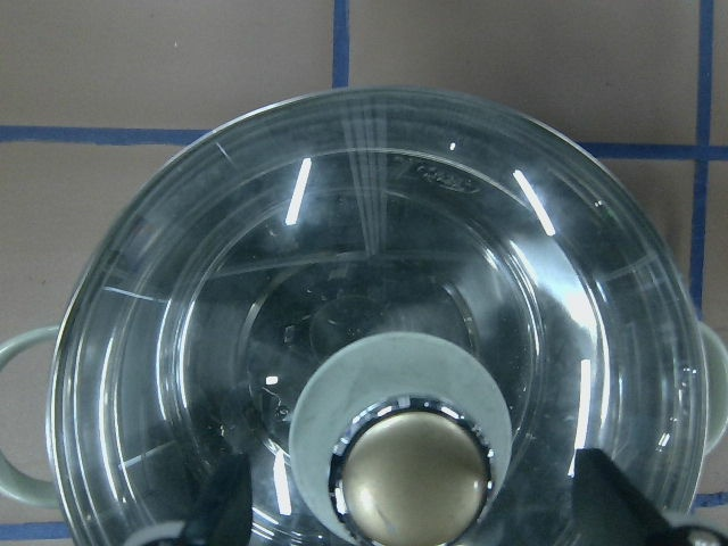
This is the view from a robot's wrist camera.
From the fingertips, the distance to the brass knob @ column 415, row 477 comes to 0.02 m.
